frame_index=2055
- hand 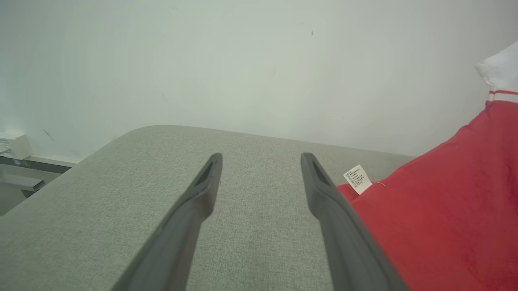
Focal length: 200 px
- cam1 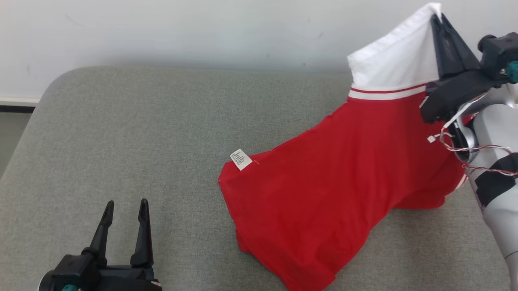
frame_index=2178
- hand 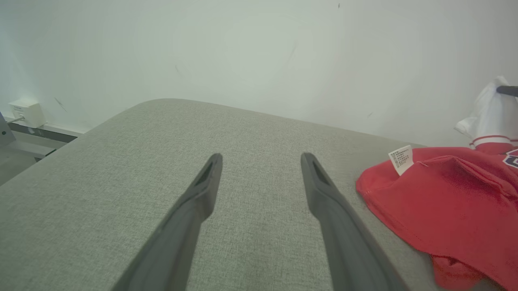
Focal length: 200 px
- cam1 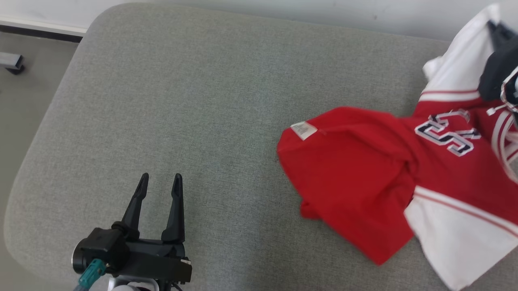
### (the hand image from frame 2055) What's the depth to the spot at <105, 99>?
24 in

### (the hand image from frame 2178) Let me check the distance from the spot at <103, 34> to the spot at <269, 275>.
29 in

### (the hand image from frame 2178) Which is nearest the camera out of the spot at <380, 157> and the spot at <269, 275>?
the spot at <269, 275>

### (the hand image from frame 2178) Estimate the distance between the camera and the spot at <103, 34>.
21 in

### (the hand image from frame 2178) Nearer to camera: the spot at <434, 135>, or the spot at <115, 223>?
the spot at <115, 223>

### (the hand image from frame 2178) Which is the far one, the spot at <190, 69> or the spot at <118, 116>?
the spot at <190, 69>

